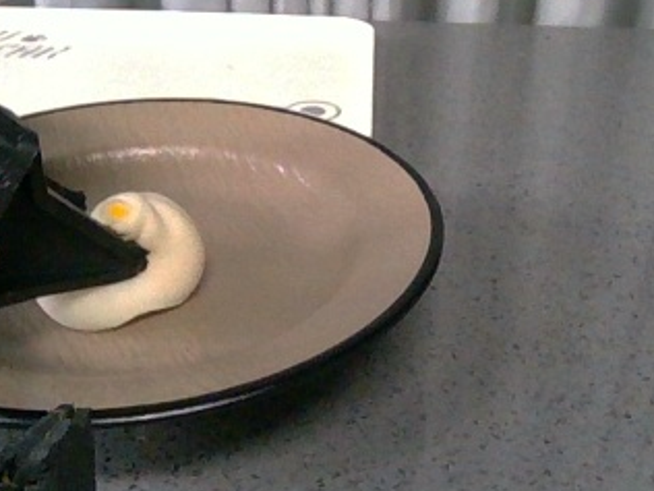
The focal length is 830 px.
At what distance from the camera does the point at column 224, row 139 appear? 38.0 cm
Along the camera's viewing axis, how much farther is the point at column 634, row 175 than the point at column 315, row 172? 9.8 cm
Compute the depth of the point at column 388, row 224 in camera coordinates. 31.3 cm
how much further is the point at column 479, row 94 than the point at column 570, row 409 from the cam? 27.9 cm
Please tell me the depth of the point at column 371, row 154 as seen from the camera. 35.4 cm
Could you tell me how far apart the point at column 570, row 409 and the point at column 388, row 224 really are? 9.4 cm
